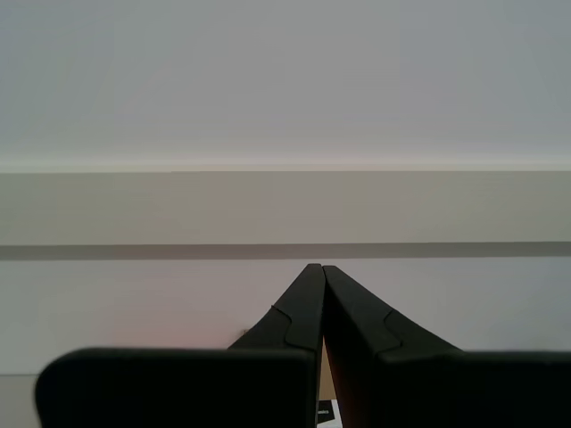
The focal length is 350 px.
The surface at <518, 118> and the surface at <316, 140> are 140 mm apart.
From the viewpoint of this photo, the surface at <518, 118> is 238 mm away.
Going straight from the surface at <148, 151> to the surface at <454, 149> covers 206 mm.
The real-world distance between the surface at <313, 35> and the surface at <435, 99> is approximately 89 mm.
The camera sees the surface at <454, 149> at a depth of 245 mm.
